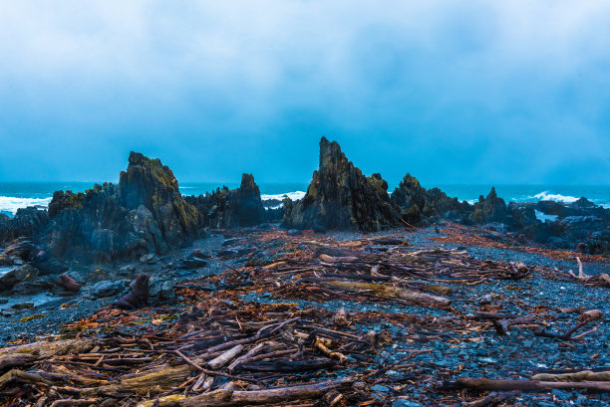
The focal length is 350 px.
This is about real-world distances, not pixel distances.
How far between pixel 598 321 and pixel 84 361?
9.76 meters

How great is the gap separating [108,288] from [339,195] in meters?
18.5

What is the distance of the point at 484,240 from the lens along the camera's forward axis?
23969 millimetres

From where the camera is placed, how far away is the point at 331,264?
12.5 meters

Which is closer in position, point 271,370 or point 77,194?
point 271,370

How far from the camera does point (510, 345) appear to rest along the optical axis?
19.8ft

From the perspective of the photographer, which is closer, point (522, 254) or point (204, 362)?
point (204, 362)

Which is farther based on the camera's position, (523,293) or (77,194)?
(77,194)

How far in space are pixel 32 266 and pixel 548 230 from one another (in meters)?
42.0

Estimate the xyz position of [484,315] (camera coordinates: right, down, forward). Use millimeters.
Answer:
(3878, 2428, 7438)

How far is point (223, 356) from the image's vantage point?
5.40 m

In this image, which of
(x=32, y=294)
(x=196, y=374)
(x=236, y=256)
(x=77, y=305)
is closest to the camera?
(x=196, y=374)

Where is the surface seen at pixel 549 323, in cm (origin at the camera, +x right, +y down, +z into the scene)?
(504, 248, 711)

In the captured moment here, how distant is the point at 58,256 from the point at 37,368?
1938 centimetres

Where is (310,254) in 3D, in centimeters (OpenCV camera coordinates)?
(24, 227, 1538)

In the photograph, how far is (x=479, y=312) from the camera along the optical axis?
24.7ft

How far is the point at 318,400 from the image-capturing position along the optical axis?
4.36 meters

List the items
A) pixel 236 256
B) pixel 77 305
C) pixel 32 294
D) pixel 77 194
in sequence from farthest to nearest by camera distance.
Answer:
pixel 77 194, pixel 236 256, pixel 32 294, pixel 77 305

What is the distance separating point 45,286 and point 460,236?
81.2 feet

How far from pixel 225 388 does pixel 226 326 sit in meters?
2.49

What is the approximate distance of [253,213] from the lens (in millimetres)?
35875

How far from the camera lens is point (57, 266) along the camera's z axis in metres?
18.9

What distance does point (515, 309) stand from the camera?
8.16 m
